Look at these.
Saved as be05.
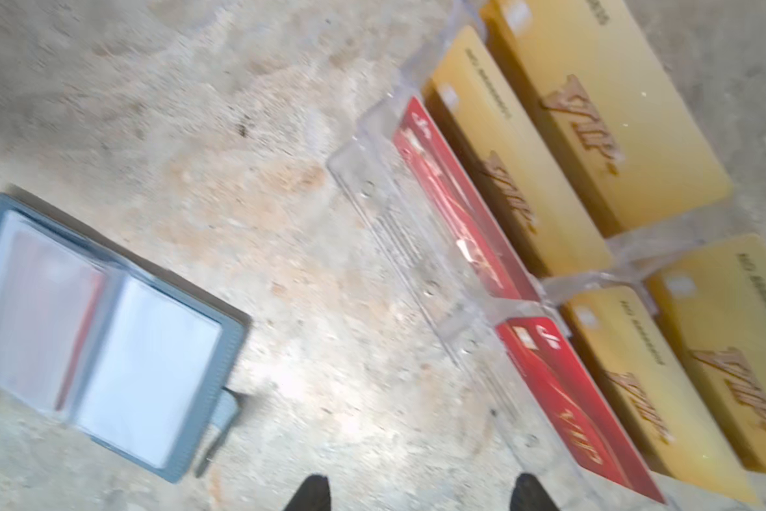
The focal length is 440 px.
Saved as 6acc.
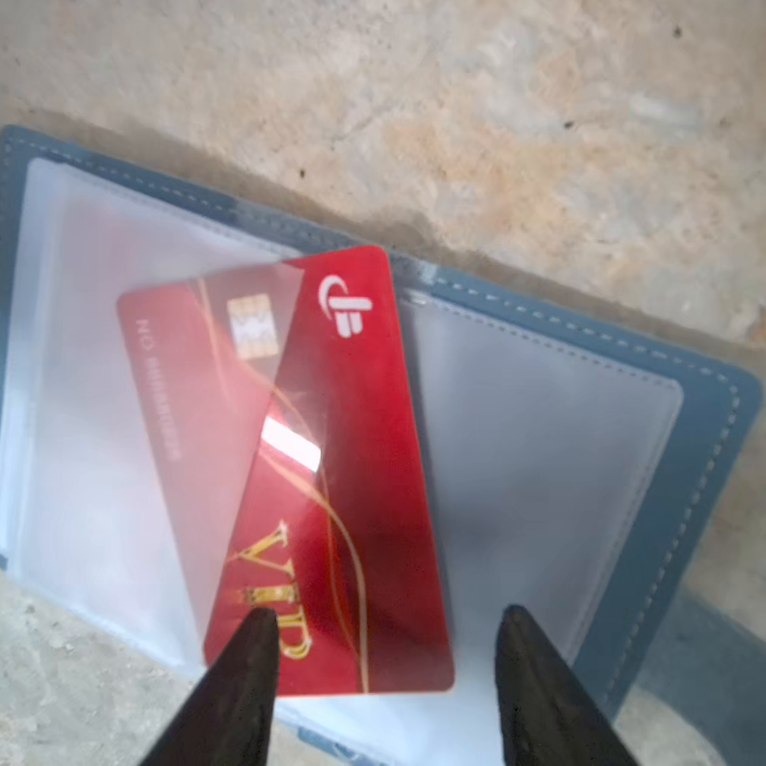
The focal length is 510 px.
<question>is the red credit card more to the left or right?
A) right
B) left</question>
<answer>B</answer>
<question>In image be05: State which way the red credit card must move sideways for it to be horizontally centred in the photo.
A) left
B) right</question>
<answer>A</answer>
